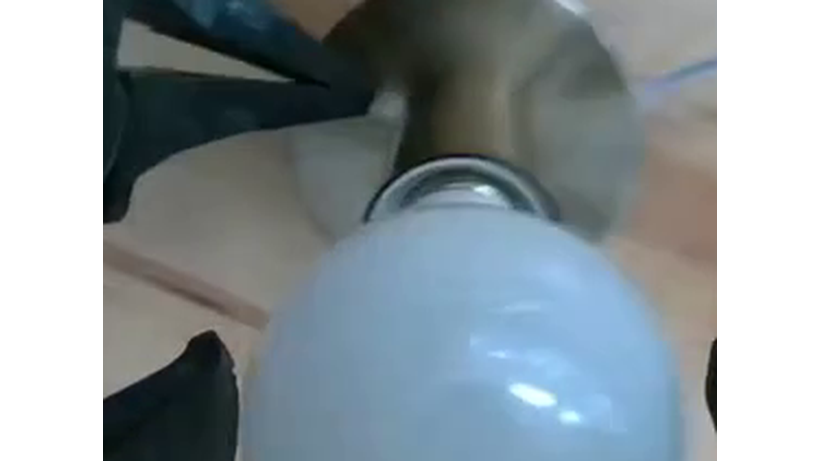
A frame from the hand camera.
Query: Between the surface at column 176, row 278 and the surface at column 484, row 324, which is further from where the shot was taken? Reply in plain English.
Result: The surface at column 176, row 278 sits farther back.
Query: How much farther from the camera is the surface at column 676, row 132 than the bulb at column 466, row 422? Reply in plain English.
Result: Roughly 127 mm farther from the camera.
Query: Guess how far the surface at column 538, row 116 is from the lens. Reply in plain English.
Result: It's about 206 mm away.
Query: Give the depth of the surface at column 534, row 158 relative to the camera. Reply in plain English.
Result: The depth is 210 mm.
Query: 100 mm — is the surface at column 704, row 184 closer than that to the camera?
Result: no
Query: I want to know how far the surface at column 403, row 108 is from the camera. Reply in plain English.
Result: Somewhere near 203 mm.
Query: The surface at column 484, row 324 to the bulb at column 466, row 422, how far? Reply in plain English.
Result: I'd say 12 mm.
